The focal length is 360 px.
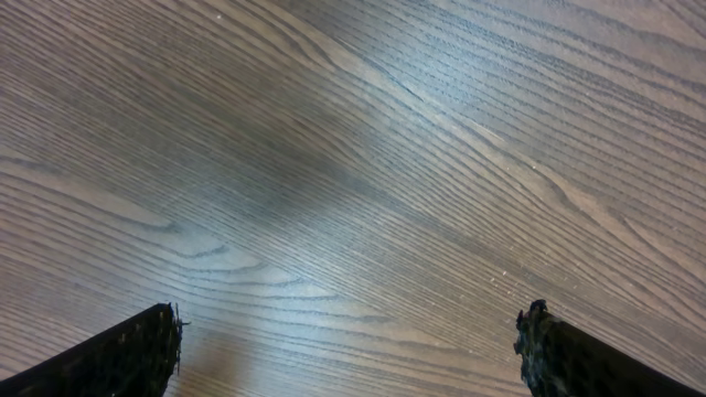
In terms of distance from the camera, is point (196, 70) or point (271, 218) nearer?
point (196, 70)

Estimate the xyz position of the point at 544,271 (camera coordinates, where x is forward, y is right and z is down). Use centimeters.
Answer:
(28.9, 15.4, 5.9)

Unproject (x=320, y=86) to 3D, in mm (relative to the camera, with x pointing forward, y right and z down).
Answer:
(230, -22, -72)

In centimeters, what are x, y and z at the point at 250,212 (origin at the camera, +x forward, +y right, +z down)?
(25.6, -7.4, 0.9)

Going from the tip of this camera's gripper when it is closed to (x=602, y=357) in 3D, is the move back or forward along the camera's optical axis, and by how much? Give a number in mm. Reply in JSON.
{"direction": "back", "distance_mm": 27}

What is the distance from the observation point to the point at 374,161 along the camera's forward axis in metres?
0.249

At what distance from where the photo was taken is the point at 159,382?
87 mm

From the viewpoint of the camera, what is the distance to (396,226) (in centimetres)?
26.7

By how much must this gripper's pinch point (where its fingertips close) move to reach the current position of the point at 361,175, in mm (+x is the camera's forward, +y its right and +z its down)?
(157, 6, -50)

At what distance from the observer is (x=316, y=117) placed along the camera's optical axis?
23.7 cm

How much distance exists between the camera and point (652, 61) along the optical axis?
23.8 cm

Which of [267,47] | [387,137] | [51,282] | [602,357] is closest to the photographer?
[602,357]

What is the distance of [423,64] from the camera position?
0.754 ft

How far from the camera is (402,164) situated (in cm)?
25.1

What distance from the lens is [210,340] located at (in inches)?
11.45

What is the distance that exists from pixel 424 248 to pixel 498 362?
138 millimetres

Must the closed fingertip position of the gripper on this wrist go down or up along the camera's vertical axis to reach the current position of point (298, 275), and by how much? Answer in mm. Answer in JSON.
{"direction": "down", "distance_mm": 25}

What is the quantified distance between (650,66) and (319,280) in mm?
276

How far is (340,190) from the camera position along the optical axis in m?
0.254

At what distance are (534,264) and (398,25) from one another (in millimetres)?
208

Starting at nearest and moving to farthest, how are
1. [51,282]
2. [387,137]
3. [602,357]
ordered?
[602,357]
[387,137]
[51,282]

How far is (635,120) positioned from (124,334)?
315 mm

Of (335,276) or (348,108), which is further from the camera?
(335,276)

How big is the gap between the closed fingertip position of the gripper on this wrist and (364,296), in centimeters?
19.6

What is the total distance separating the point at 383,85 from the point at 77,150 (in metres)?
0.206

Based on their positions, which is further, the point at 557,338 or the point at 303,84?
the point at 303,84
